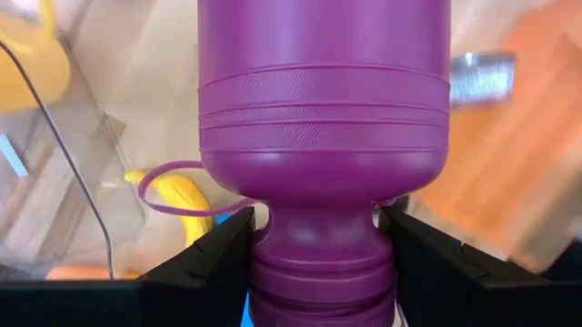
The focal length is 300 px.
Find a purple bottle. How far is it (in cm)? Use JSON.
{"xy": [324, 91], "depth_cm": 7.0}
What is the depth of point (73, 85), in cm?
26.9
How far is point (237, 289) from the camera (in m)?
0.081
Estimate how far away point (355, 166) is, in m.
0.071
